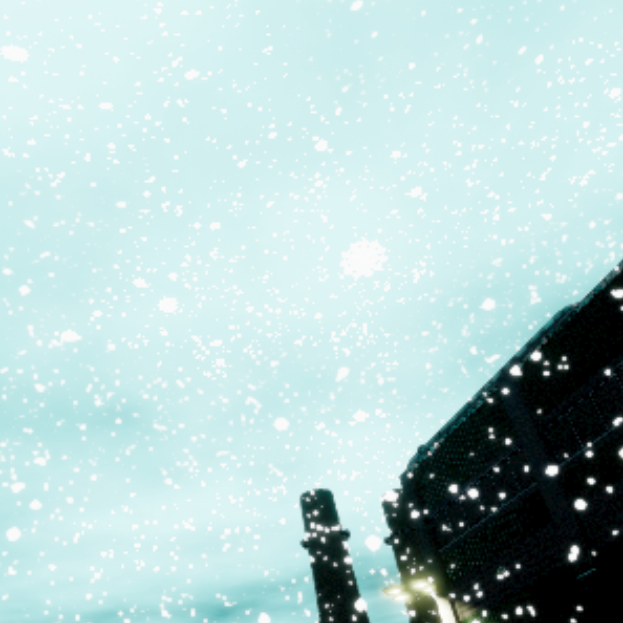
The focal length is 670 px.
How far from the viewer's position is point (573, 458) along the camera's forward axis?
2317cm

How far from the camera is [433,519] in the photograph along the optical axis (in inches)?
1179

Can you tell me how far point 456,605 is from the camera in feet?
90.6

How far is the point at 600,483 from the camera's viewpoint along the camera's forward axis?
2206cm

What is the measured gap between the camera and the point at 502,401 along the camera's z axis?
2664 cm
